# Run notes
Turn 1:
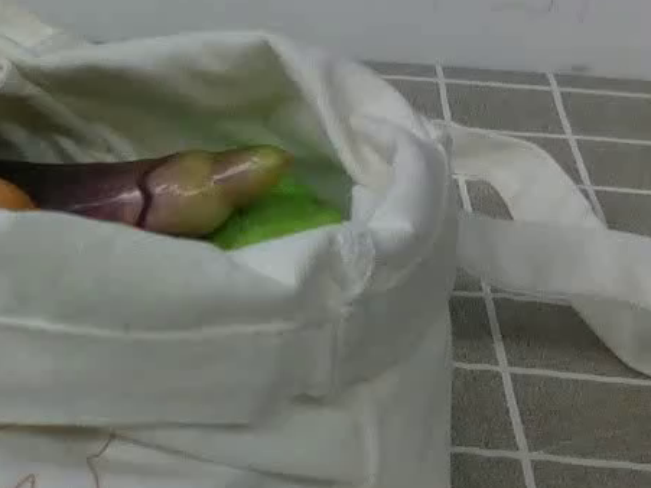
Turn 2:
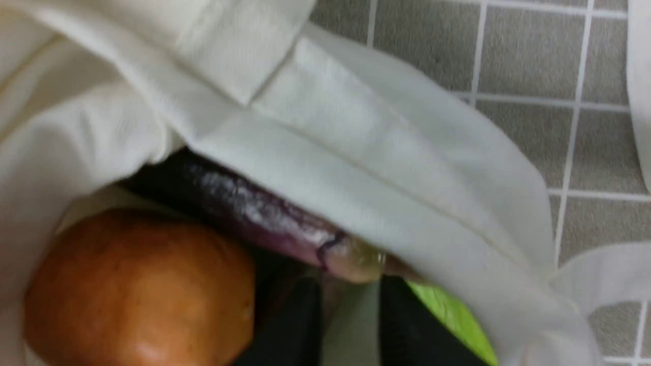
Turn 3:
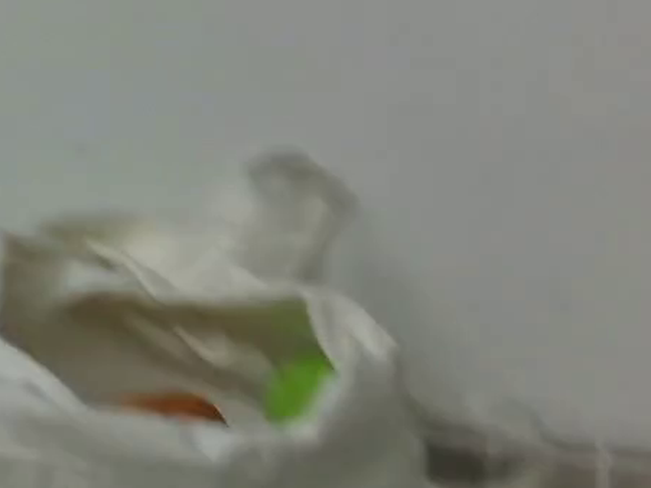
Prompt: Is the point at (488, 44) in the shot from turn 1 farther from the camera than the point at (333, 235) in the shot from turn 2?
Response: yes

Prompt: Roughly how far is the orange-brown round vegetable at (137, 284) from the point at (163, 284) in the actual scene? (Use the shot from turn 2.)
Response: roughly 0.7 cm

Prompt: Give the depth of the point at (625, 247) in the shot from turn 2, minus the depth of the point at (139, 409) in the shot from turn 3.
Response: -31.7 cm

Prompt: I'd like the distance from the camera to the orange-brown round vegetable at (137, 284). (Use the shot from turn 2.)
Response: roughly 12.7 cm

